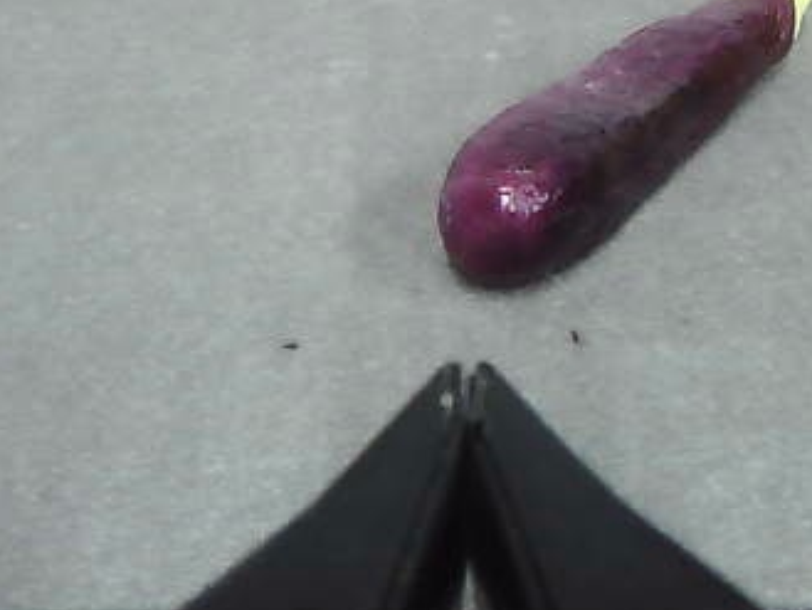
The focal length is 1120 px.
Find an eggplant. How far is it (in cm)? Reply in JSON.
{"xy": [554, 174], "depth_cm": 27.3}
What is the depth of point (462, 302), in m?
0.29
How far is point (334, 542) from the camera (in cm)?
8.9
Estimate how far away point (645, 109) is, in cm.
30.4
